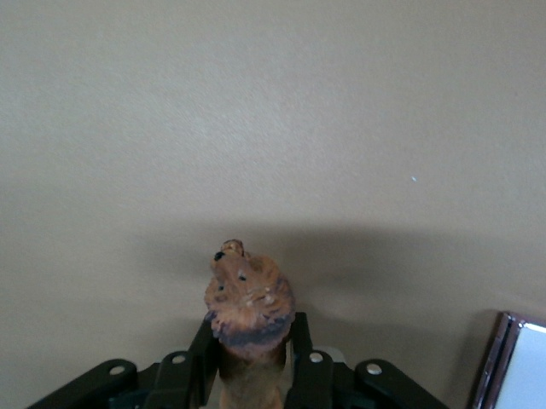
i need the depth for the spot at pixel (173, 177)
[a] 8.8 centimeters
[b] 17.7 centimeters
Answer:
b
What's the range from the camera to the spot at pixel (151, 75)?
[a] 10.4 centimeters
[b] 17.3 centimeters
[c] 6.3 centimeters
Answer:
b
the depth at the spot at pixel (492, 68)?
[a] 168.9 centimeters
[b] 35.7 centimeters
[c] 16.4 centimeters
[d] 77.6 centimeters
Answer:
c
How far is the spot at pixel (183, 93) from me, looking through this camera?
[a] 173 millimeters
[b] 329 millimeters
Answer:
a
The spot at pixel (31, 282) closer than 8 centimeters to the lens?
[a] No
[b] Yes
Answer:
a
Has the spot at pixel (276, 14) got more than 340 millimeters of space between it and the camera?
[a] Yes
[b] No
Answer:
b
